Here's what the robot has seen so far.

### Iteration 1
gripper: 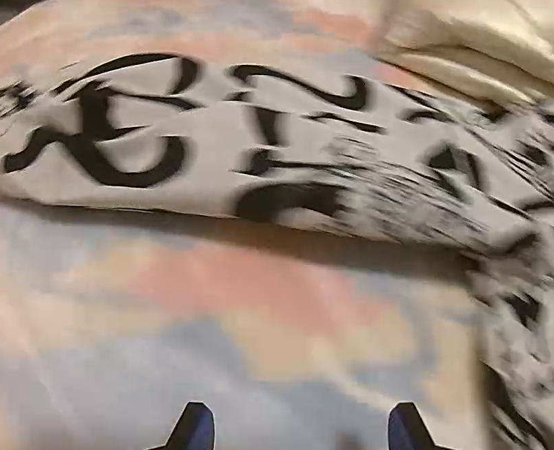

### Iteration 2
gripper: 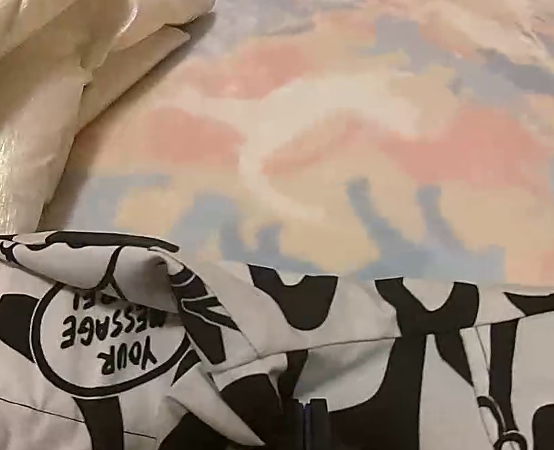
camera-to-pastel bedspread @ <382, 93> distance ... 25.3 cm
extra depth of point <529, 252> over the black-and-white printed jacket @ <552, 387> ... 5.0 cm
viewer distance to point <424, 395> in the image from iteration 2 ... 12.0 cm
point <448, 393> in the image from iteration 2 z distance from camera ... 12.0 cm
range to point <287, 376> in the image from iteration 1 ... 17.7 cm
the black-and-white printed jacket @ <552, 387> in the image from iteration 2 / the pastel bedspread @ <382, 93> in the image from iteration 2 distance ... 19.7 cm
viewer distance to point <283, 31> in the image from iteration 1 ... 41.4 cm
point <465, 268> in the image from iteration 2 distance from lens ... 16.3 cm
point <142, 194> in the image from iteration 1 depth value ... 20.9 cm
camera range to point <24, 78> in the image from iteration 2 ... 18.0 cm
